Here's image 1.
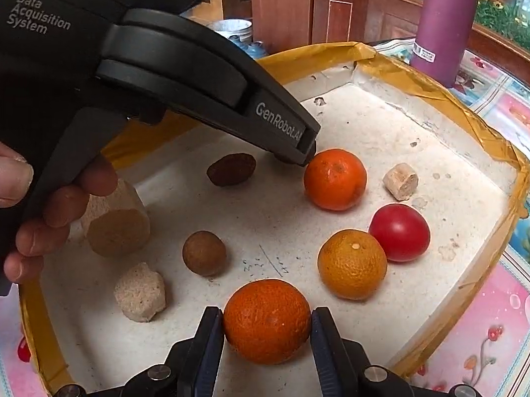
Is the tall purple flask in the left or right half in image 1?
right
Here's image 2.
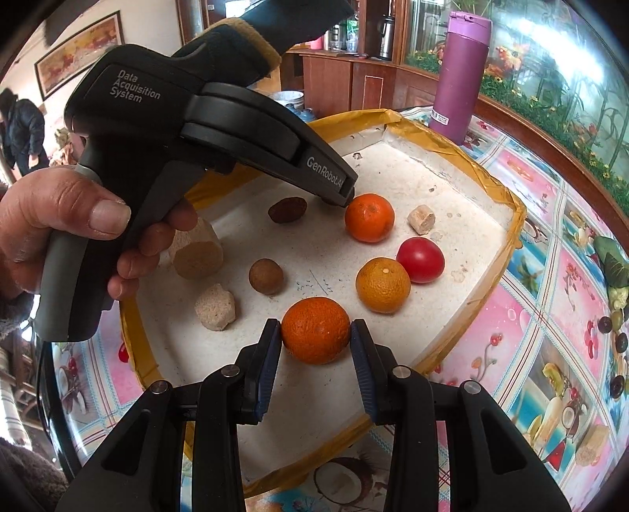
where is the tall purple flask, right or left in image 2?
right
